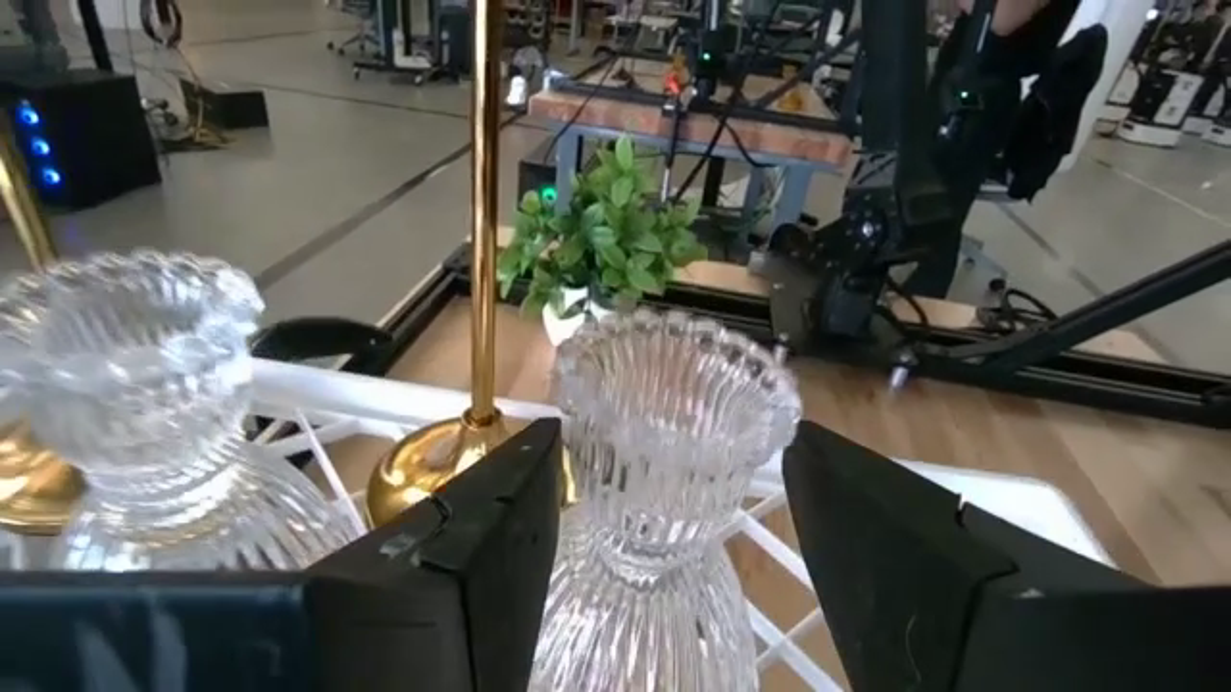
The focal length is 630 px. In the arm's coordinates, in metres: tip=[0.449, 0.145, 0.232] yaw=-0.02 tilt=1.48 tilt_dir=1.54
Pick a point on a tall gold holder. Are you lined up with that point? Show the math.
Tall gold holder: at (437, 450)
Where the gripper would land if it went straight down: (677, 459)
Offset right in the picture ≈ -0.062 m
Offset up in the picture ≈ 0.071 m
Picture right, in the arm's axes = (cos(yaw), sin(yaw)) = (cos(-0.02), sin(-0.02)) = (1.000, -0.020)
Picture up, in the arm's axes = (-sin(yaw), cos(yaw)) = (0.020, 1.000)
Move = offset right × picture right + offset up × picture up = -0.062 × (1.000, -0.020) + 0.071 × (0.020, 1.000) = (-0.061, 0.072) m
New position = tip + move = (0.449, 0.145) + (-0.061, 0.072) = (0.388, 0.217) m
Length of the move = √((-0.061)² + 0.072²) = 0.094 m
Lined up (within 0.02 m)? 0.094 ≥ 0.02, so no
